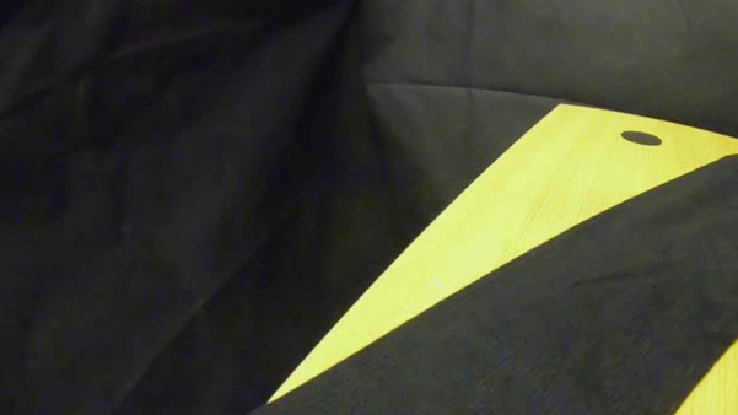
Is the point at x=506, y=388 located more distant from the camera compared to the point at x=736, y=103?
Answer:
nope
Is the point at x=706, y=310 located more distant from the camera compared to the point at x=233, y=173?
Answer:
nope
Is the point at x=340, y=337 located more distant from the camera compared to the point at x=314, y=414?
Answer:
yep
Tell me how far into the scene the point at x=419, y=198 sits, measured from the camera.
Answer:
about 908 millimetres
